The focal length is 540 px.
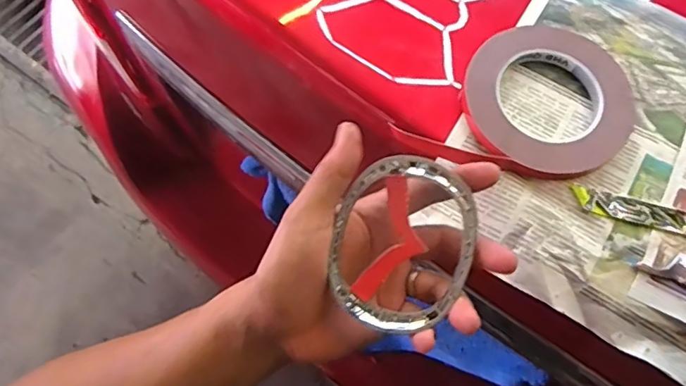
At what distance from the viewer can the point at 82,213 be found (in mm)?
1648

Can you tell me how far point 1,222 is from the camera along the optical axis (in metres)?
1.585

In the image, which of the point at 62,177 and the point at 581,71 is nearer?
the point at 581,71

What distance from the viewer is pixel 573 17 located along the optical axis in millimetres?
452

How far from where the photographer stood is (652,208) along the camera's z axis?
38.8cm

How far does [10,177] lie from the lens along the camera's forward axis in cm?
159.7

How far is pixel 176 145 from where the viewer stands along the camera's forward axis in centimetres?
95.1

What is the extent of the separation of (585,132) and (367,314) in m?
0.221

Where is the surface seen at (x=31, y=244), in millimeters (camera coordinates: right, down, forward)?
(-916, 150, 1595)

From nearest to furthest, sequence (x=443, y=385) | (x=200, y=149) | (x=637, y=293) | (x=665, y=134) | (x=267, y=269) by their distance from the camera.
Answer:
1. (x=267, y=269)
2. (x=637, y=293)
3. (x=665, y=134)
4. (x=200, y=149)
5. (x=443, y=385)

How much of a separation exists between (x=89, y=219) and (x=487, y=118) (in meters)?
1.522

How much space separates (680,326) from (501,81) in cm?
21.4

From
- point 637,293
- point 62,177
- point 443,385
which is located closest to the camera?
point 637,293

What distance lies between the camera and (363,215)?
1.117 ft

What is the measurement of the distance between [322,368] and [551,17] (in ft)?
4.097

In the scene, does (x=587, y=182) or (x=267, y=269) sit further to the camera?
(x=587, y=182)

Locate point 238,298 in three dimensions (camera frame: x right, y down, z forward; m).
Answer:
(-0.065, 0.066, 0.339)

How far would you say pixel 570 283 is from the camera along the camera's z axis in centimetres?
37.9

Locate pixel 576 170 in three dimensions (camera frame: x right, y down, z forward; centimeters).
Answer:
(16.8, -1.6, 39.1)

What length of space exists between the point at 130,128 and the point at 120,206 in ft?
2.537

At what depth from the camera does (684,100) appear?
1.394ft

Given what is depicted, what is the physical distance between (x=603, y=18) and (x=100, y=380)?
47.2 centimetres

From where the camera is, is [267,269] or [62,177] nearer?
[267,269]
